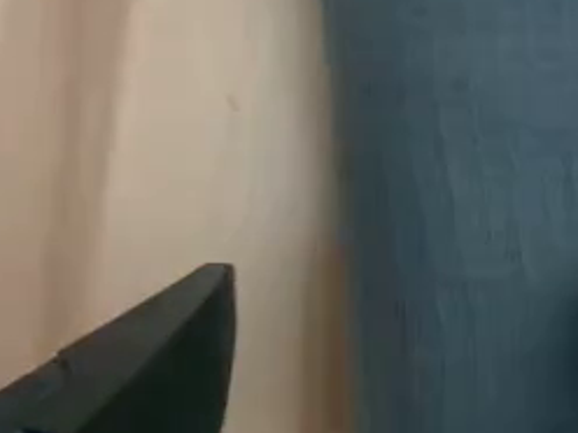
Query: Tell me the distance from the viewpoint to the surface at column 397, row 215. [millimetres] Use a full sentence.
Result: The scene depth at the surface at column 397, row 215 is 112 mm.
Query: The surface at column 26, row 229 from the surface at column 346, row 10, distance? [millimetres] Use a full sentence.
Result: The estimated distance from the surface at column 346, row 10 to the surface at column 26, row 229 is 67 mm.
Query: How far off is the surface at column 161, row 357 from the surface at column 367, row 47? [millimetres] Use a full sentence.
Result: The straight-line distance between the surface at column 367, row 47 and the surface at column 161, row 357 is 61 mm.
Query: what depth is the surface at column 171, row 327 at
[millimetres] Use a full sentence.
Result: The distance from the camera to the surface at column 171, row 327 is 84 mm.
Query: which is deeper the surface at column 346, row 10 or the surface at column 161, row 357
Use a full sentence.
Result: Of the surface at column 346, row 10 and the surface at column 161, row 357, the one farther from the camera is the surface at column 346, row 10.
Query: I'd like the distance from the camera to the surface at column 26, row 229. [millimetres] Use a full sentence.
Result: The scene depth at the surface at column 26, row 229 is 135 mm.
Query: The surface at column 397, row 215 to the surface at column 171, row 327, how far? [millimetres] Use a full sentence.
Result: From the surface at column 397, row 215 to the surface at column 171, row 327 it is 42 mm.
